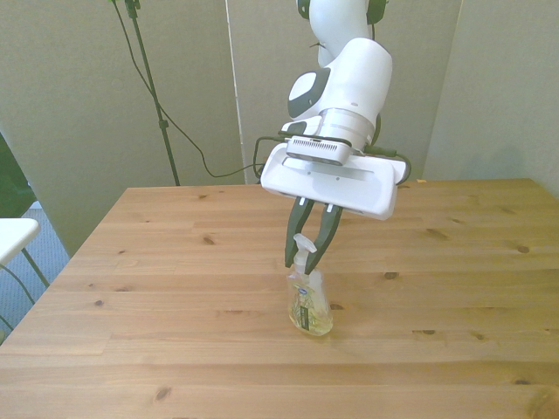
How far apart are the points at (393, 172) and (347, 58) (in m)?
0.18
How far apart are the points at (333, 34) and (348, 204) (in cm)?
38.2
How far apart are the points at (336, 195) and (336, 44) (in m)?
0.36
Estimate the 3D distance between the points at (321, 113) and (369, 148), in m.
0.09
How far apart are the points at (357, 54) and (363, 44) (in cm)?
2.0
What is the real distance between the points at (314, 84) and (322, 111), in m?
0.06
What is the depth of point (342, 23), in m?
0.63
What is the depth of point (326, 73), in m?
0.52
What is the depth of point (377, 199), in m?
0.43
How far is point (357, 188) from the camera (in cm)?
45.2
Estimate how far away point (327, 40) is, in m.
0.67
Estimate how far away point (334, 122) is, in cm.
46.7
